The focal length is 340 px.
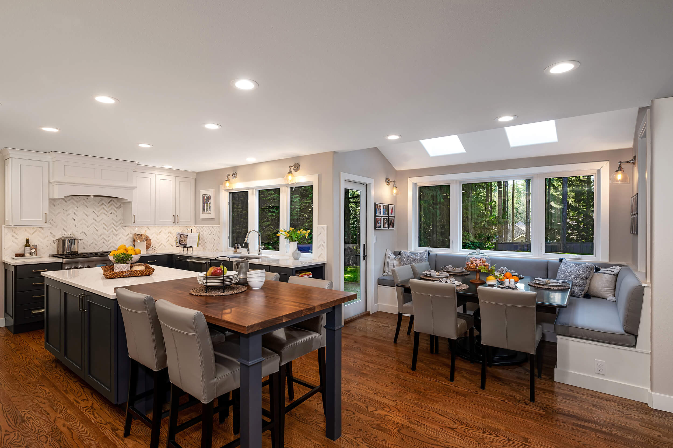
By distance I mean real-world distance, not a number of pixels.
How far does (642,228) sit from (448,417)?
2.49 m

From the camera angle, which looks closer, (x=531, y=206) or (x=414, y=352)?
(x=414, y=352)

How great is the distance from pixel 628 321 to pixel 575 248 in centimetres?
202

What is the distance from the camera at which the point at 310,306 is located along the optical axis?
6.45 ft

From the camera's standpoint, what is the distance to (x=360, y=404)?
2.63 m

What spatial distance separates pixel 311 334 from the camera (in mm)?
2361

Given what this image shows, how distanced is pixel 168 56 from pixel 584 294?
15.5ft

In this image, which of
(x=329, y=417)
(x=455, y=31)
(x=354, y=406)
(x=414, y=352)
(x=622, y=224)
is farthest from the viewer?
(x=622, y=224)

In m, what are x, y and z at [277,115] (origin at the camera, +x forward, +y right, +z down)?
(3.02, -0.52, -0.96)

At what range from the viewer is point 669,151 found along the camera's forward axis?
8.31 ft

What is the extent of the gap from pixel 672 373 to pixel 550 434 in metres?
1.16

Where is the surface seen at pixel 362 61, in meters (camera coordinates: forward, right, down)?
(2.02, 0.15, -0.96)

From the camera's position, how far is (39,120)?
3162mm

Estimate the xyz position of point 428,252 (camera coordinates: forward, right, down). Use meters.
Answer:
(5.48, 1.49, 0.47)

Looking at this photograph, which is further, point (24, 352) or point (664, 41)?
point (24, 352)

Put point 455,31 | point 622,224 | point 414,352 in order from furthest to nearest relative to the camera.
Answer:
point 622,224 > point 414,352 > point 455,31

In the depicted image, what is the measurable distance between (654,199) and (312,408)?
3.03 m

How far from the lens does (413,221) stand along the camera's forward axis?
5816mm

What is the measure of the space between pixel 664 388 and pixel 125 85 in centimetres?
450

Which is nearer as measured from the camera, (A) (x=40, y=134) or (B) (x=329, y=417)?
(B) (x=329, y=417)

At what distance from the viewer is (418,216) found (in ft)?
19.3

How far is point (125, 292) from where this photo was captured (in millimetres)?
2059

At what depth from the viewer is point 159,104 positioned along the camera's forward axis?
2.74 meters
